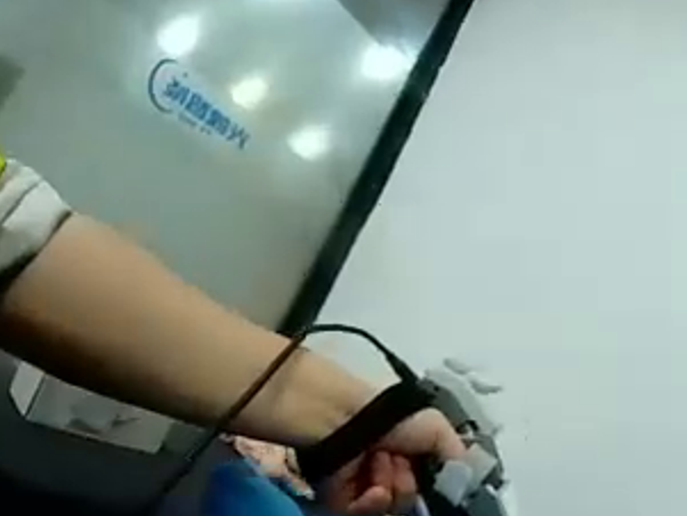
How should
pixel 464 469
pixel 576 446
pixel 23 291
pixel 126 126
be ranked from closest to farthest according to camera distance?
1. pixel 23 291
2. pixel 464 469
3. pixel 576 446
4. pixel 126 126

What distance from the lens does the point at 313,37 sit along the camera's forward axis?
1073 mm

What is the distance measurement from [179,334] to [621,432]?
618 mm

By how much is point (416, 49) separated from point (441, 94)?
0.687 ft

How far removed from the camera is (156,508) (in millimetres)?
338

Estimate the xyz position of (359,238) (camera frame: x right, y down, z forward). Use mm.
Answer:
(38, -46, 1135)

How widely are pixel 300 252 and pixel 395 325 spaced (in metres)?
0.324

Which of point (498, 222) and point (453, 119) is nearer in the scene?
point (498, 222)

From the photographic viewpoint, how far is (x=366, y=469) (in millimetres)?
252

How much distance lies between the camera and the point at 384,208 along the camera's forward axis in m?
1.128

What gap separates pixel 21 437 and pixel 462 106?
1123 mm

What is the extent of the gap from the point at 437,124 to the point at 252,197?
0.492m

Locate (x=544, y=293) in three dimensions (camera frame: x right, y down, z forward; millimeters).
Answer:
(339, 47, 763)

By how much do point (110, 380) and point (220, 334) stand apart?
0.062 m

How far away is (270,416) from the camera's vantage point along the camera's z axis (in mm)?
241

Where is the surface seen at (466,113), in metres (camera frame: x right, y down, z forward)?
(0.302, -0.355, 1.107)

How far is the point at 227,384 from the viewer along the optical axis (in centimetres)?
23.4

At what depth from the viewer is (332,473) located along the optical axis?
244 millimetres

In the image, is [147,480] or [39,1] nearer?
[147,480]

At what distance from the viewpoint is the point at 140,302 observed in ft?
0.731

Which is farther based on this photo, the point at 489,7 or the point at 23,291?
the point at 489,7

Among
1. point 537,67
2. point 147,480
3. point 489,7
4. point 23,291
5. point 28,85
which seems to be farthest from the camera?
point 489,7

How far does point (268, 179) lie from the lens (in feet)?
3.447
